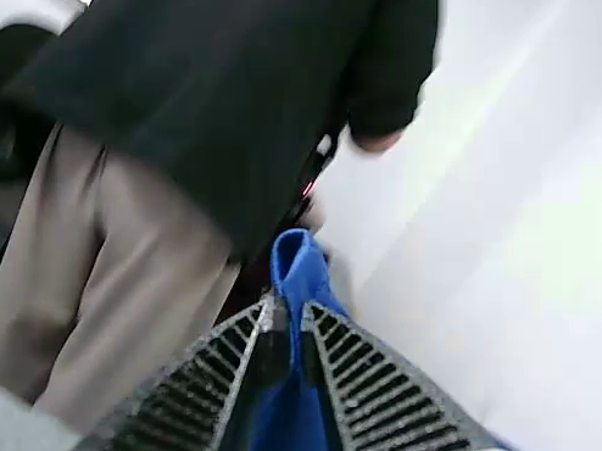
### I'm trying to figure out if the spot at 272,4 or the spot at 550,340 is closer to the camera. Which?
The spot at 272,4 is the nearer one.

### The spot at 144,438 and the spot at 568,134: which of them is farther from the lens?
The spot at 568,134 is further away.

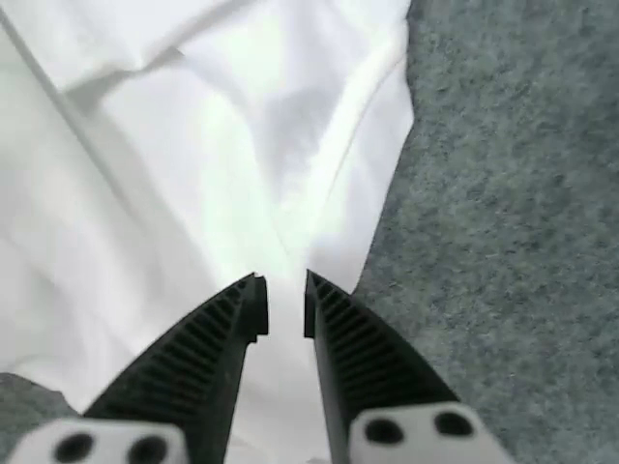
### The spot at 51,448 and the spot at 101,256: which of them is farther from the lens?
The spot at 101,256 is further away.

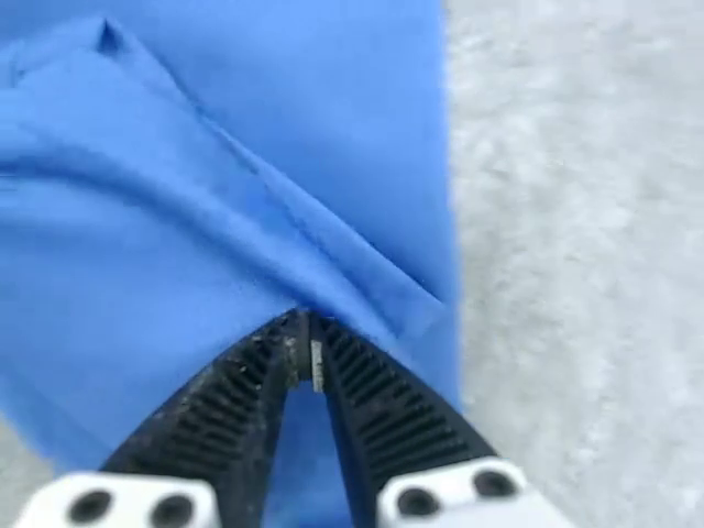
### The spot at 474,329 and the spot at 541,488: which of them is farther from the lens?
The spot at 541,488 is further away.

